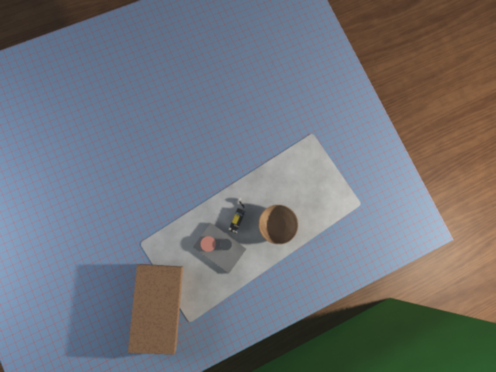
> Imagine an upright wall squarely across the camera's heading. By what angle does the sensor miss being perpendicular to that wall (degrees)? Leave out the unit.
11
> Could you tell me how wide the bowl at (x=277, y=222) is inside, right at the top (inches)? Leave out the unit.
4
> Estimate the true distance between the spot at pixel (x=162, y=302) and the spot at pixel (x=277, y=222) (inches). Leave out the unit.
13
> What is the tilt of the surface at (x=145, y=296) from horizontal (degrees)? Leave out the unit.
0
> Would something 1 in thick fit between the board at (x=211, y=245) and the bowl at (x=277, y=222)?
yes
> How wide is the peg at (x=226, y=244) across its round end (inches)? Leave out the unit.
1
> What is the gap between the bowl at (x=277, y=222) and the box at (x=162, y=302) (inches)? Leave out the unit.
8
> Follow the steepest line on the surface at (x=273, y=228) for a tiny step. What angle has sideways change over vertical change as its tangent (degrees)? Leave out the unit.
90
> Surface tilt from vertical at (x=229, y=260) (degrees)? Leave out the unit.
90
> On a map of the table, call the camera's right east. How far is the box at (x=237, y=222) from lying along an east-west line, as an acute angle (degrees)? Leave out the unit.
68
